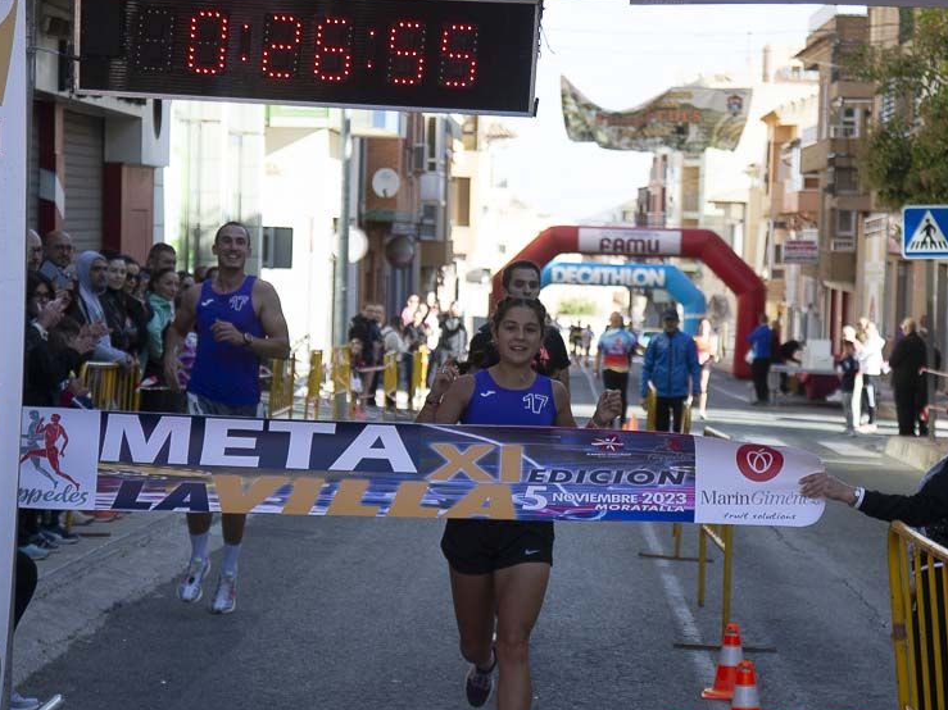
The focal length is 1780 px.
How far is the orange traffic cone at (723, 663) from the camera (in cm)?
818.0
